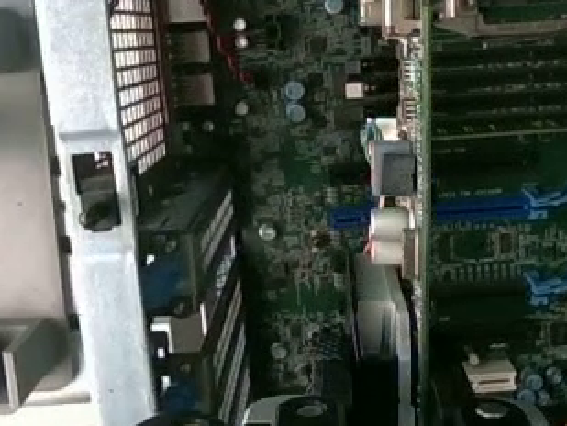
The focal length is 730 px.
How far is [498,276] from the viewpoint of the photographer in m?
0.337

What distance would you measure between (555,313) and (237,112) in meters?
0.177

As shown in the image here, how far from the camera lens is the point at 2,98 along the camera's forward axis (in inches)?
13.56

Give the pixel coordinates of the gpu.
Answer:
[384, 322]

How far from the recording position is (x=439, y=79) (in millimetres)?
313

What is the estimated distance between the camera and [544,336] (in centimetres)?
34.3

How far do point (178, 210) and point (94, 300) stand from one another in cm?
6.6

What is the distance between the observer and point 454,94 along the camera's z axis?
0.313m

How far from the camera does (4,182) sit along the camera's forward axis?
0.354m

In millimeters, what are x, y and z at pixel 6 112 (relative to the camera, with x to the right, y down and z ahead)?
(-129, -47, 346)

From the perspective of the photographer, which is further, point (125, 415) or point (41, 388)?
point (41, 388)

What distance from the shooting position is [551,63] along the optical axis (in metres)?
0.308

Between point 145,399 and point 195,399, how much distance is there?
0.047 m

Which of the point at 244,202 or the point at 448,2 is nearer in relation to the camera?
the point at 448,2

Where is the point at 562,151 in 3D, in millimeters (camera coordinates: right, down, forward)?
(128, -28, 320)

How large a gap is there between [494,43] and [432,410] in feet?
0.732

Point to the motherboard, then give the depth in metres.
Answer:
[294,67], 0.318 metres

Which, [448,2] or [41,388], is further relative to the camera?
[41,388]

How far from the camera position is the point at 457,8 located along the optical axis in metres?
0.302
